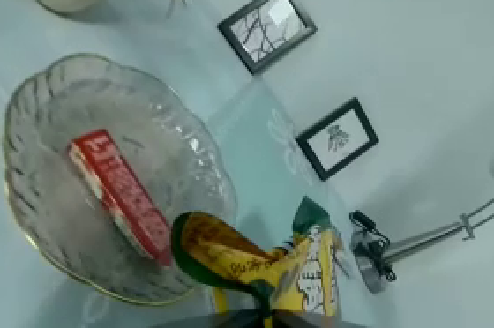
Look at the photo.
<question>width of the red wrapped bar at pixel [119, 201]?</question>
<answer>Close to 0.024 m.</answer>
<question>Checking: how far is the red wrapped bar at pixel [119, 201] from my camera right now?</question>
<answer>About 0.135 m.</answer>
